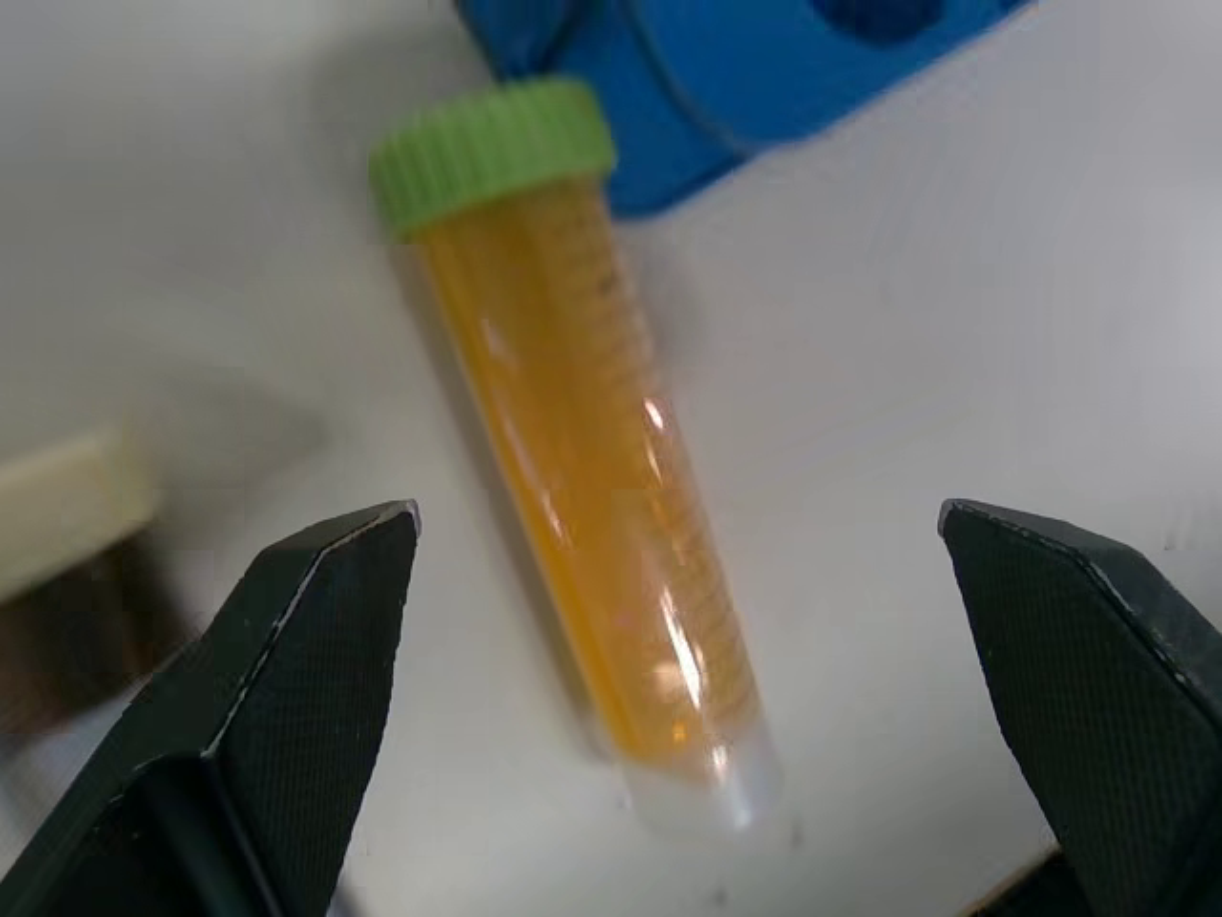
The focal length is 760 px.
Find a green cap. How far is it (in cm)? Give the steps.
Location: (503, 142)
Edge pixels: (372, 187), (600, 115)
Apparent size = √((600 − 372)² + (187 − 115)²) = 239 px
Physical size ≈ 3.2 cm
Depth = focal length × physical size / apparent size = 760 × 3.2 / 239 = 10.2 cm
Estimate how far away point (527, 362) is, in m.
0.107
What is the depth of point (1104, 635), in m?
0.068
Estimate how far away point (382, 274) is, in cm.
12.0
